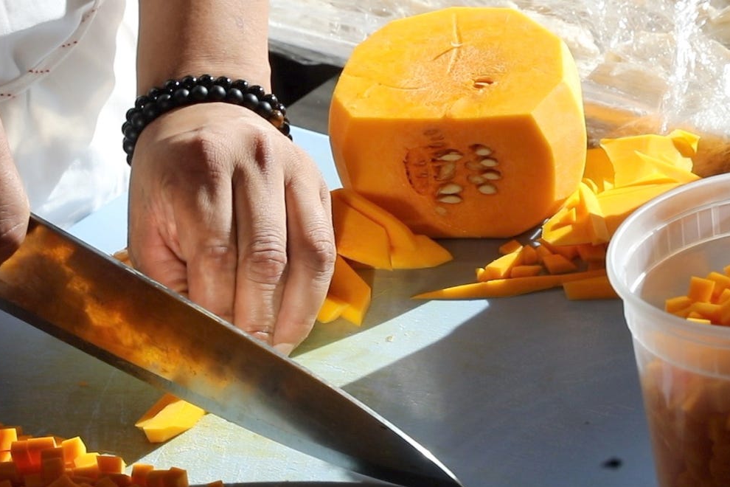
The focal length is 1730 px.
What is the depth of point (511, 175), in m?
0.839
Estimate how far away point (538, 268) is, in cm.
82.7
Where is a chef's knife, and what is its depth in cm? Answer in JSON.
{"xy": [194, 356], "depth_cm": 73.1}
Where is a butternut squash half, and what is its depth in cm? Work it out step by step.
Location: (461, 122)
Endpoints: (330, 108), (587, 135)
Size in the image = √((587 - 330)² + (135 - 108)²) = 258 px
Real size ≈ 12.7 cm
Depth = focal length × real size / size in the image = 1730 × 12.7 / 258 = 85.2 cm
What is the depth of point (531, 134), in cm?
82.5
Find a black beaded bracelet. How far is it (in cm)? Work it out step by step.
Location: (200, 95)
Endpoints: (127, 111), (273, 95)
Size in the image = √((273 - 127)² + (111 - 95)²) = 147 px
Real size ≈ 6.9 cm
Depth = focal length × real size / size in the image = 1730 × 6.9 / 147 = 81.2 cm
